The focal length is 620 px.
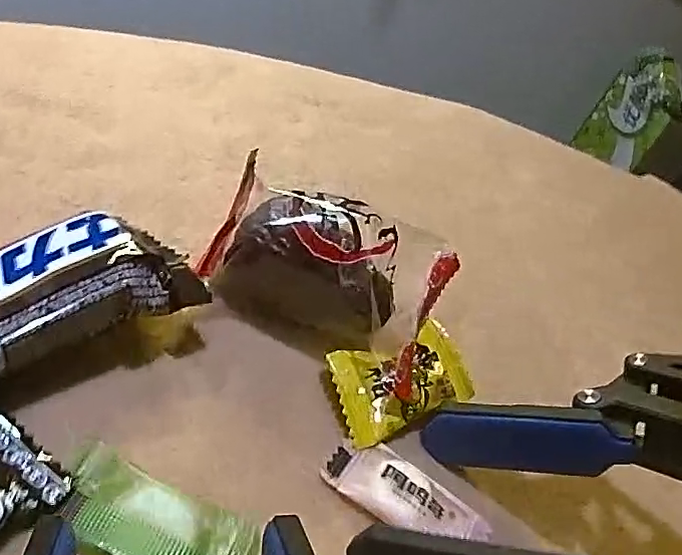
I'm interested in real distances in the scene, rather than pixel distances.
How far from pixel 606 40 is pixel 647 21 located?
0.088 meters

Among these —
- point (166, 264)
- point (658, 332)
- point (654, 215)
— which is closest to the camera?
point (166, 264)

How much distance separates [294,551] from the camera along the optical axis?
10.2 cm

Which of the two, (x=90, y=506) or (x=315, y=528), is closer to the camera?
(x=90, y=506)

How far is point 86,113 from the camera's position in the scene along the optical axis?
202mm

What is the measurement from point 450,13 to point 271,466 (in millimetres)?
735

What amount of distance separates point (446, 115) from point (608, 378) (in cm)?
16.8

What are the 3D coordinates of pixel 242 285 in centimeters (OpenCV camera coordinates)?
(-2.6, 0.2, 16.5)

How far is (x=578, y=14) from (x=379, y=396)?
0.826 metres

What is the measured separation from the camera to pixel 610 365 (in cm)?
24.8

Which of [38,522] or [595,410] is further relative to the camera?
[595,410]

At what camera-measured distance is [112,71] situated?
0.228 m

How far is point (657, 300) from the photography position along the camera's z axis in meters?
0.317

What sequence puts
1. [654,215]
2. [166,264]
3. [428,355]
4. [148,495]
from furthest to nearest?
[654,215]
[428,355]
[166,264]
[148,495]

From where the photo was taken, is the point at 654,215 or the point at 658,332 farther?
the point at 654,215

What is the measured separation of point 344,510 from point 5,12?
63.7 centimetres

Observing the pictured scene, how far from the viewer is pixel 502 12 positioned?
2.500 ft

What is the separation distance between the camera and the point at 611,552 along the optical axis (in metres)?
0.179

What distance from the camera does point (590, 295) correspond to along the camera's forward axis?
279 millimetres

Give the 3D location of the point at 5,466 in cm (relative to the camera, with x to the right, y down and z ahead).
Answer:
(-6.6, 3.7, 10.6)

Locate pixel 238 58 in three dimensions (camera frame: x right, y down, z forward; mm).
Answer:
(-43, -104, 279)

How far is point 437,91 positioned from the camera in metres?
0.830

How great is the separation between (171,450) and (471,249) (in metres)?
0.160
